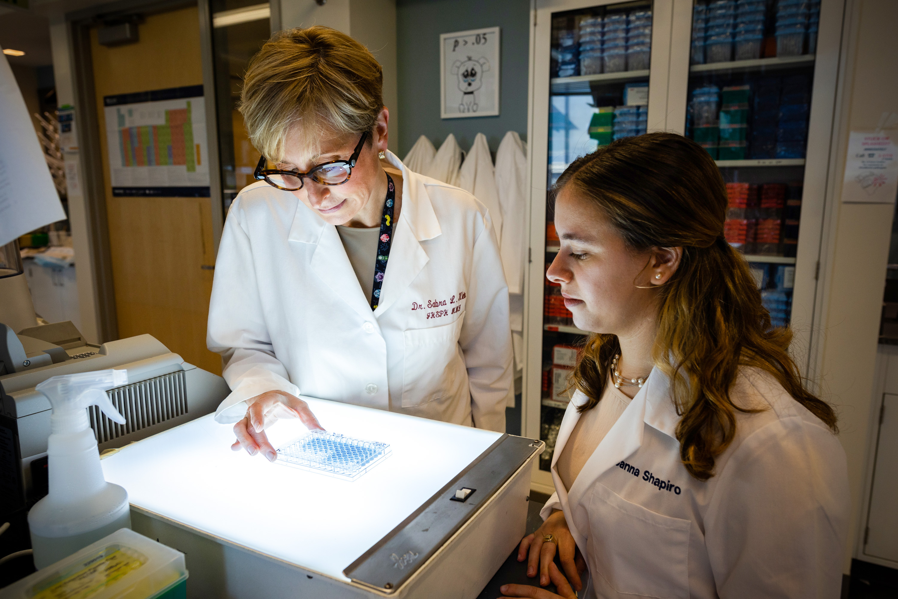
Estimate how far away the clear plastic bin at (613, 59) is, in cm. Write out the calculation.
Edge pixels: (614, 47), (614, 72)
Real size ≈ 10.7 cm
Size in pixels = 72 - 47 = 25 px
Focal length ≈ 560 px
Depth = focal length · real size / size in pixels = 560 · 10.7 / 25 = 239.7 cm
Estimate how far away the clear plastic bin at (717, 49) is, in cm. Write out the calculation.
Edge pixels: (718, 35), (718, 62)
Real size ≈ 10.7 cm
Size in pixels = 62 - 35 = 27 px
Depth = focal length · real size / size in pixels = 560 · 10.7 / 27 = 221.9 cm
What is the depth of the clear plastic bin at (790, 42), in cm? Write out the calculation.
Edge pixels: (776, 43), (804, 43)
Real size ≈ 10.7 cm
Size in pixels = 804 - 776 = 28 px
Depth = focal length · real size / size in pixels = 560 · 10.7 / 28 = 214.0 cm
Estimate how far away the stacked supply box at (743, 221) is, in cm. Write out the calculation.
Edge pixels: (745, 182), (741, 251)
Real size ≈ 29.4 cm
Size in pixels = √((745 - 741)² + (251 - 182)²) = 69 px
Depth = focal length · real size / size in pixels = 560 · 29.4 / 69 = 238.6 cm
